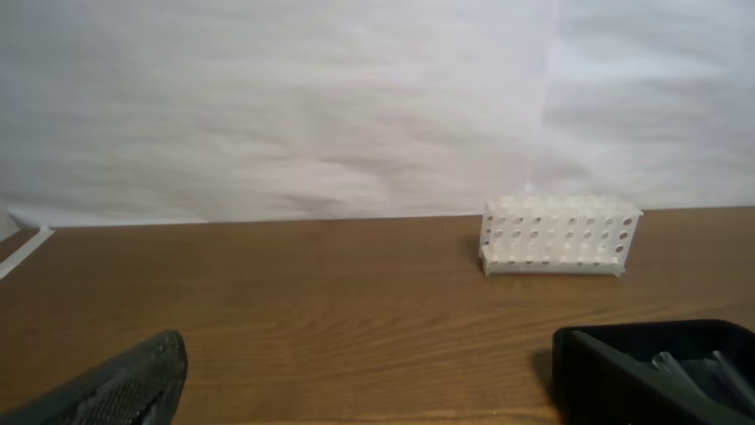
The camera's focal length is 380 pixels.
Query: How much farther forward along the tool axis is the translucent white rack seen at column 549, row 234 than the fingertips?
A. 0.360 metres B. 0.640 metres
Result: A
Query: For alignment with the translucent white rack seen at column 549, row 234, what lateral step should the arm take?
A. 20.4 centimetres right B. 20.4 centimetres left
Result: A
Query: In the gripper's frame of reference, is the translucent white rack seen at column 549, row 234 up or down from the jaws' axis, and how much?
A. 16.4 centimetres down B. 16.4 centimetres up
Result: A
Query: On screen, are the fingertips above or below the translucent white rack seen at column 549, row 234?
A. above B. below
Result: B
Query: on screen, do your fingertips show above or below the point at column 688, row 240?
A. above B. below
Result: B
